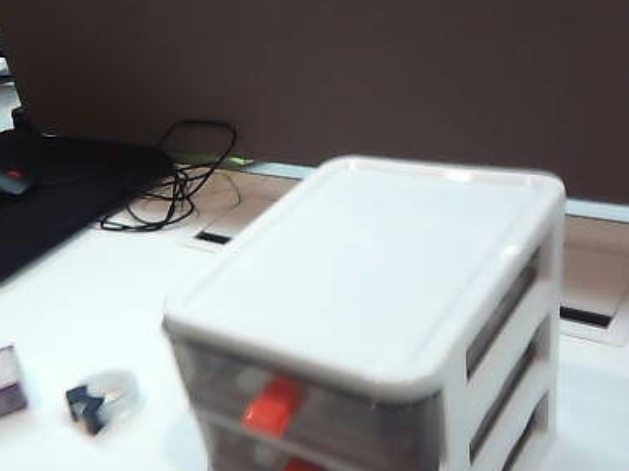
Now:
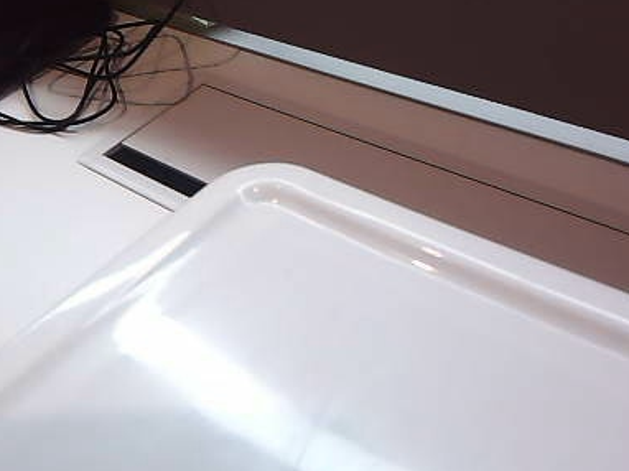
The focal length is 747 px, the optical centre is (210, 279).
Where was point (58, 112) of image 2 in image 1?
[155, 218]
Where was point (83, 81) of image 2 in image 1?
[166, 201]
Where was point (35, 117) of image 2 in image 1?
[140, 223]
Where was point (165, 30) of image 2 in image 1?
[216, 169]
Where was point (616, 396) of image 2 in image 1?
hidden
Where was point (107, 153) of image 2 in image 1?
[195, 237]
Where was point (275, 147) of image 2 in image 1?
hidden
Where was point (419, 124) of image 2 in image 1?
hidden
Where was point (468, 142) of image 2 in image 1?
hidden
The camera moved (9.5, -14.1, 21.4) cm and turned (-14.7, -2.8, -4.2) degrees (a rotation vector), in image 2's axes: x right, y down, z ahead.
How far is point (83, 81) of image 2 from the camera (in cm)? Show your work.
Match in image 1: (166, 201)
Lens distortion: small
With the camera's turn undone = (166, 201) rotated by (14.7, 2.8, 4.2) degrees = (215, -4)
Parallax in x = 215 - 83 = 132 px
Pixels from centre = 215 - 210 = 5 px
Depth = (focal length * move right - pixels from centre * move ahead) / parallax = (747 * 9.5 - 5 * 21.4) / 132 = (7096.5 - 107) / 132 = 6989.5 / 132 = 53.0 cm
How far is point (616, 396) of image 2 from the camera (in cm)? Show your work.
Match in image 1: hidden, so can't triangulate
Estimated depth: about 25.4 cm
